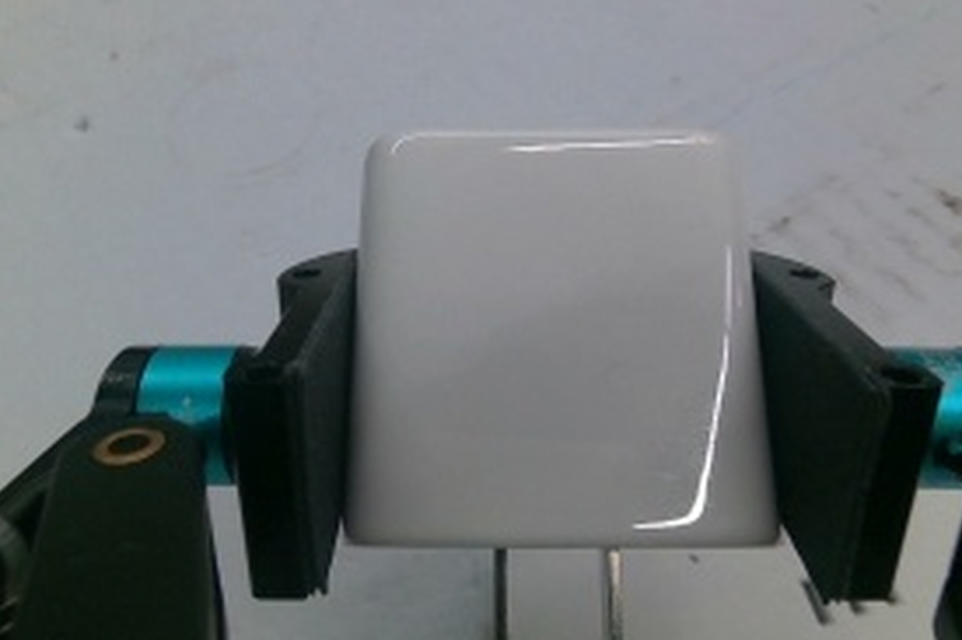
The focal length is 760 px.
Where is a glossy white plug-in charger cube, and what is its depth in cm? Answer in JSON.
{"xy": [557, 379], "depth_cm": 7.5}
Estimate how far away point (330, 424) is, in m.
0.071
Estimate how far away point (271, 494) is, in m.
0.065
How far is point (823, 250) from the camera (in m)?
0.206
